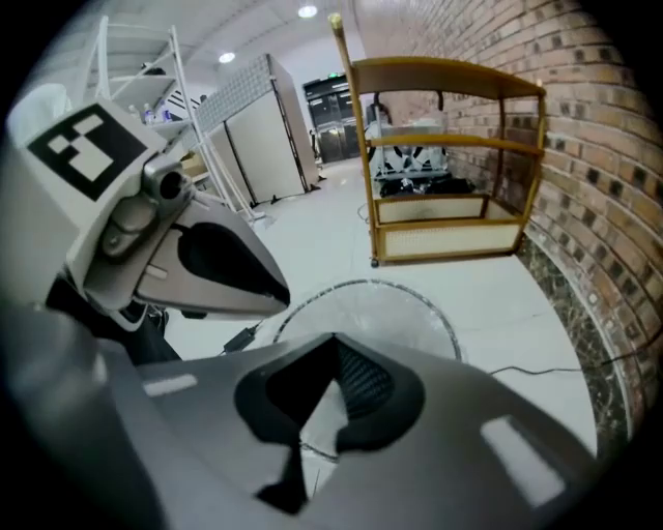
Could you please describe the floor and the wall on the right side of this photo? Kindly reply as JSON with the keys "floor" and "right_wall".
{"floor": "white and smooth", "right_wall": "brick"}
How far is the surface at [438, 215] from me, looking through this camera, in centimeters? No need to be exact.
70 cm
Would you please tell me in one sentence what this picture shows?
It is a wide-angle view past a grey gripper into a bright room with a white floor, a wooden-coloured shelf rack, a white shelving unit and a brick wall.
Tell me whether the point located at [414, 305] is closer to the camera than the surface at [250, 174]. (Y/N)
Y
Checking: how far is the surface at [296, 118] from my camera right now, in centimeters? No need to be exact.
158 cm
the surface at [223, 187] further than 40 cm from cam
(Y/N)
Y
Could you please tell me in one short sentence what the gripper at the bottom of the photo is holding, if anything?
The gripper does not appear to be holding anything.
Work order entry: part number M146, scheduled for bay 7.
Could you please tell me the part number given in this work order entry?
Part number M146
